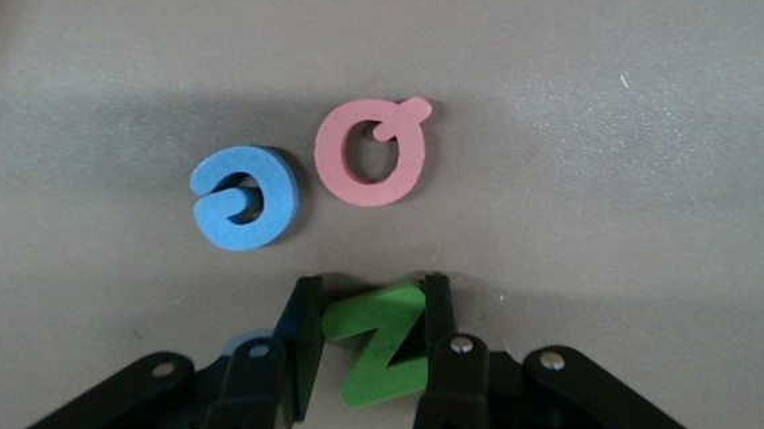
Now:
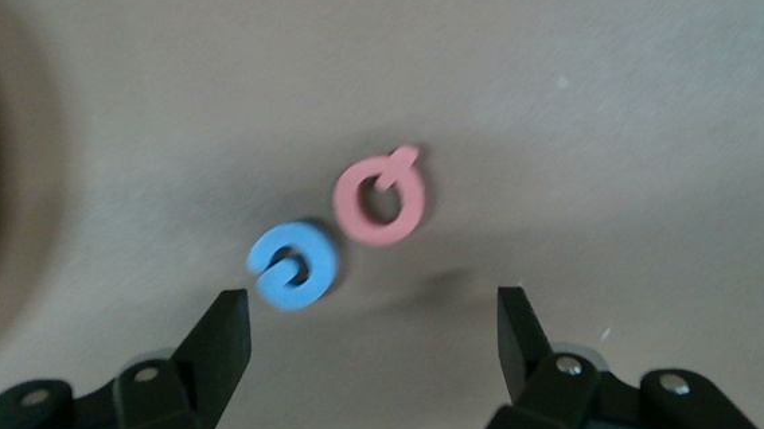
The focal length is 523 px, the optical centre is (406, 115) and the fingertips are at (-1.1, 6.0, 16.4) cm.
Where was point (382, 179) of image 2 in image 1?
[380, 129]
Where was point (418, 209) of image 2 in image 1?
[413, 176]
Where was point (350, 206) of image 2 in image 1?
[332, 149]
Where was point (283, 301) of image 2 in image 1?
[220, 237]
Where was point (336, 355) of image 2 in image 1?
[265, 317]
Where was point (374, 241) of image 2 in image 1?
[350, 198]
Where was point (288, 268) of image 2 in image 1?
[237, 199]
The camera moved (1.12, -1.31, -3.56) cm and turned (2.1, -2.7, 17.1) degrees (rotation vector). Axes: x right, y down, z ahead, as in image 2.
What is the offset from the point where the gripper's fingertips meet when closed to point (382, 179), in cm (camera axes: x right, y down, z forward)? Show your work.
Match in image 1: (380, 129)
Lens distortion: small
Without the rotation = (380, 129) rotated by (-2.1, 2.7, -17.1) degrees = (412, 151)
Parallax in x = 412 - 382 = 30 px
Pixels from centre = 412 - 406 = 6 px
Depth = (focal length * move right - pixels from centre * move ahead) / parallax = (523 * 1.12 - 6 * (-3.56)) / 30 = (585.76 - (-21.36)) / 30 = 607.12 / 30 = 20.2 cm
Right of the camera = (x - centre x) * depth / focal length = (382 - 406) * 20.2 / 523 = -0.9 cm
Down from the camera = (y - centre y) * depth / focal length = (179 - 115) * 20.2 / 523 = 2.5 cm
Offset = (right, down, depth) - fingertips = (-0.9, 2.5, 20.2) - (-1.1, 6.0, 16.4) = (0.2, -3.5, 3.8) cm
Between the fingers? no
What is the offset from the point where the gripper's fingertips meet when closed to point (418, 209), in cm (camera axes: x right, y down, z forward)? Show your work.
Match in image 1: (413, 176)
Lens distortion: small
Without the rotation = (413, 176) rotated by (-2.1, 2.7, -17.1) degrees = (458, 187)
Parallax in x = 458 - 418 = 40 px
Pixels from centre = 458 - 406 = 52 px
Depth = (focal length * move right - pixels from centre * move ahead) / parallax = (523 * 1.12 - 52 * (-3.56)) / 40 = (585.76 - (-185.12)) / 40 = 770.88 / 40 = 19.3 cm
Right of the camera = (x - centre x) * depth / focal length = (418 - 406) * 19.3 / 523 = 0.4 cm
Down from the camera = (y - centre y) * depth / focal length = (209 - 115) * 19.3 / 523 = 3.5 cm
Offset = (right, down, depth) - fingertips = (0.4, 3.5, 19.3) - (-1.1, 6.0, 16.4) = (1.5, -2.5, 2.9) cm
Between the fingers? no
